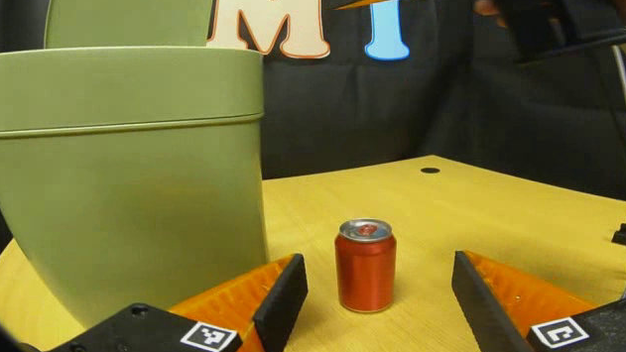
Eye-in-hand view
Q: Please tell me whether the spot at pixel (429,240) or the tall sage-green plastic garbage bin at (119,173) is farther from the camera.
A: I'd go with the spot at pixel (429,240).
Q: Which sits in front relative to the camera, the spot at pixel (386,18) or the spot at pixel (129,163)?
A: That's the spot at pixel (129,163).
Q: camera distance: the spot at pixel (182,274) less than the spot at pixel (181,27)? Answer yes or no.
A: yes
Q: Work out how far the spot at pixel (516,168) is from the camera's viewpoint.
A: The camera is 905 mm from the spot at pixel (516,168).
